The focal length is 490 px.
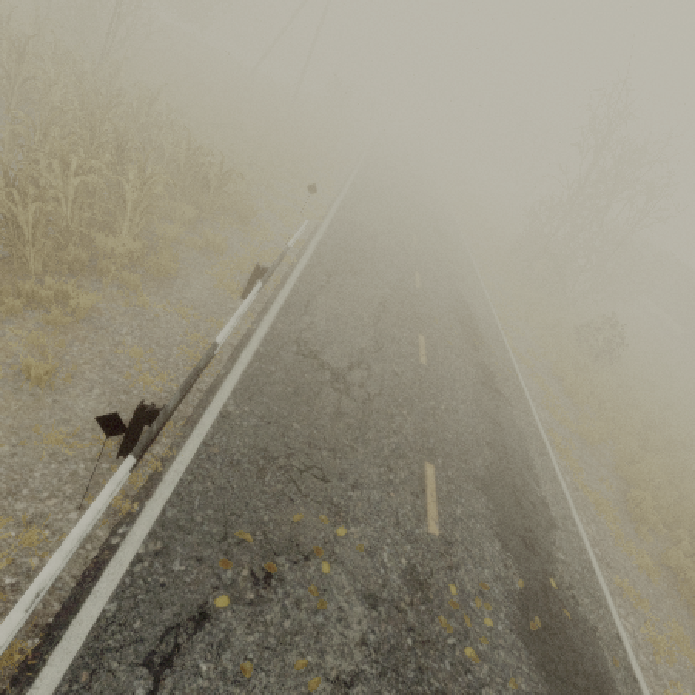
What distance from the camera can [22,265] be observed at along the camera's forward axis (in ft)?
27.4

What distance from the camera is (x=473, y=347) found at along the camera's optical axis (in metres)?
14.3

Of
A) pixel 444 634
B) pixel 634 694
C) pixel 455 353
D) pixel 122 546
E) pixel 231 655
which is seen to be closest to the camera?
pixel 231 655

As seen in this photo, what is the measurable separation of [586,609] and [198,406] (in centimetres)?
680

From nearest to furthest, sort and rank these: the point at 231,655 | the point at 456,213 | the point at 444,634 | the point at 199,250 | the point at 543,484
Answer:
the point at 231,655 → the point at 444,634 → the point at 543,484 → the point at 199,250 → the point at 456,213

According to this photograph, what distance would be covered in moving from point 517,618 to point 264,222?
1190 centimetres

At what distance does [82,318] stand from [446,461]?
6411mm

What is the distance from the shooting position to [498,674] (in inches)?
230

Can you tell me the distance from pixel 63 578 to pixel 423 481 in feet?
16.6

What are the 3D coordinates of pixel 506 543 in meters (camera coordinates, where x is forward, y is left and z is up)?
(7.85, -2.59, -3.16)

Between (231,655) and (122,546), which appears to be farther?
(122,546)

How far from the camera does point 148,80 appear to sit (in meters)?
20.8

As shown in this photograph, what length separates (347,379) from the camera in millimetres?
9548

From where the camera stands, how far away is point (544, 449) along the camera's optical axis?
11.4 metres

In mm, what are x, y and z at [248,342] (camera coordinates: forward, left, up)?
(9169, 1761, 99)

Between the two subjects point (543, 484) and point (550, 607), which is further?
point (543, 484)

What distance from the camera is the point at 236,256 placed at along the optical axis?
12101 millimetres

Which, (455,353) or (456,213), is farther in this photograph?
(456,213)

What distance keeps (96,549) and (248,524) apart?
157 centimetres

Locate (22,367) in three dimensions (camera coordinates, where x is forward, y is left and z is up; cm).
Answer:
(650, 401, -24)

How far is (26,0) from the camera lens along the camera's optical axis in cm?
2065

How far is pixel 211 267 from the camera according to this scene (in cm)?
1100
